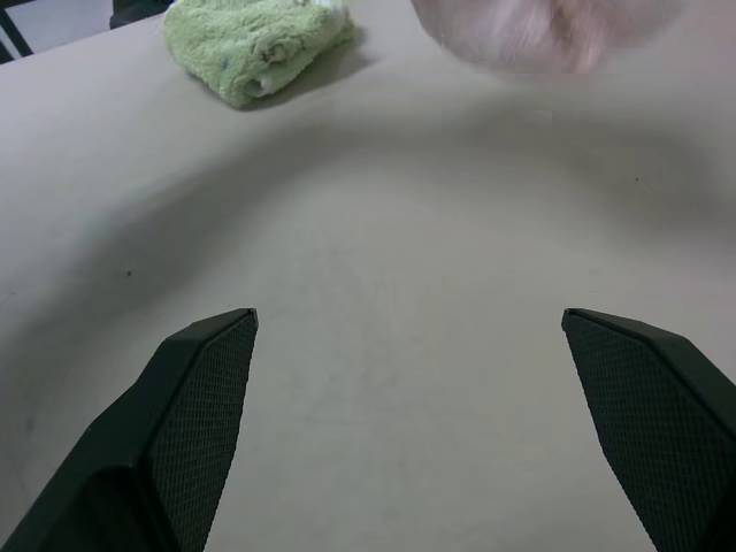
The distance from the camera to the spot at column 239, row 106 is 37.1 centimetres.
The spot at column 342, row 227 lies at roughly 26.0 centimetres from the camera.
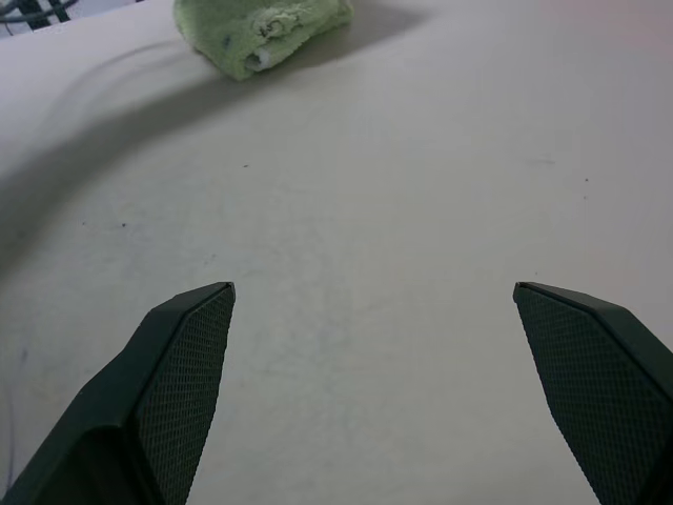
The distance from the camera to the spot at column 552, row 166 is 25.5 centimetres.
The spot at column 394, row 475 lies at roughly 15.0 centimetres from the camera.
